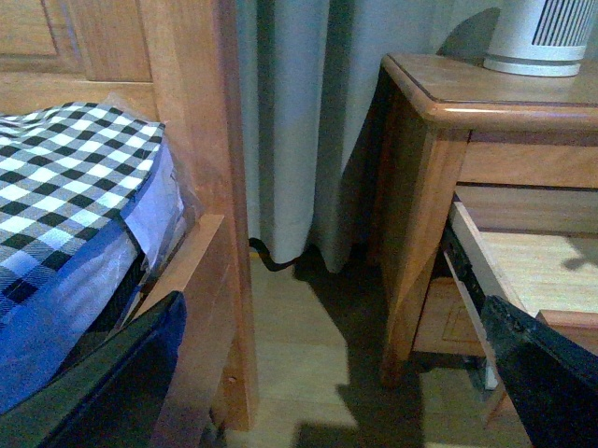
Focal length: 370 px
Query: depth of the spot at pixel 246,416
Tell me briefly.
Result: 56.9 centimetres.
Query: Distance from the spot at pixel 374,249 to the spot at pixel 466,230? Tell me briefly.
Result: 51.0 centimetres
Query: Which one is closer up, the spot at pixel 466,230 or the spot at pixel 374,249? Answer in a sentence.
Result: The spot at pixel 466,230 is nearer.
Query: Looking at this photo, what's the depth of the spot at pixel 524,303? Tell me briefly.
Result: 35.4 centimetres or so.
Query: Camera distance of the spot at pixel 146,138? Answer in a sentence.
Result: It's 30.4 centimetres away.
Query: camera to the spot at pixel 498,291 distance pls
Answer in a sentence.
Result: I'd estimate 31.9 centimetres.
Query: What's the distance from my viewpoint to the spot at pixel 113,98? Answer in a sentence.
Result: That's 32.0 centimetres.
